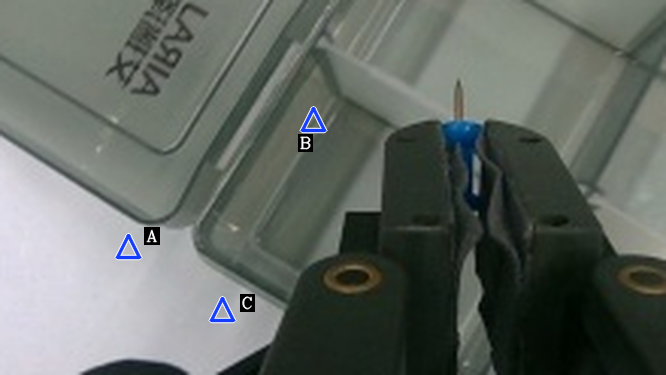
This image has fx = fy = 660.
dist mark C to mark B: 0.05 metres
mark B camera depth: 0.17 metres
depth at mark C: 0.17 metres
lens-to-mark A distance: 0.18 metres
